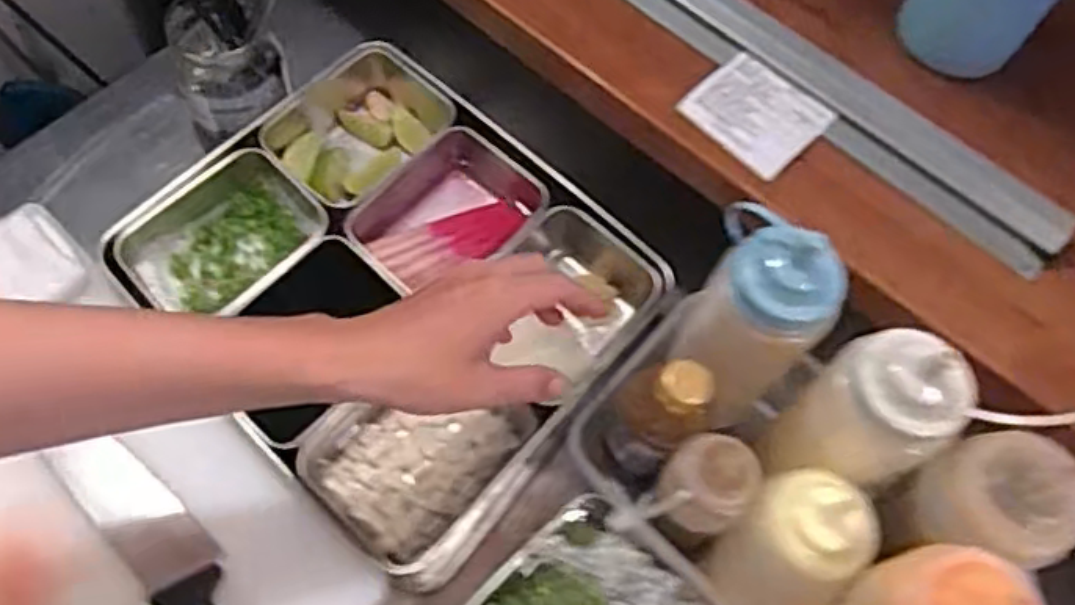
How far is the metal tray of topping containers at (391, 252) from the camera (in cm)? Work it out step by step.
Edge pixels: (223, 144), (548, 466)
Real size ≈ 34.6 cm
Apparent size = sqrt((548 - 223)^2 + (466 - 144)^2) = 458 px
Focal length ≈ 920 px
Distance = focal length * real size / apparent size = 920 * 34.6 / 458 = 69.5 cm
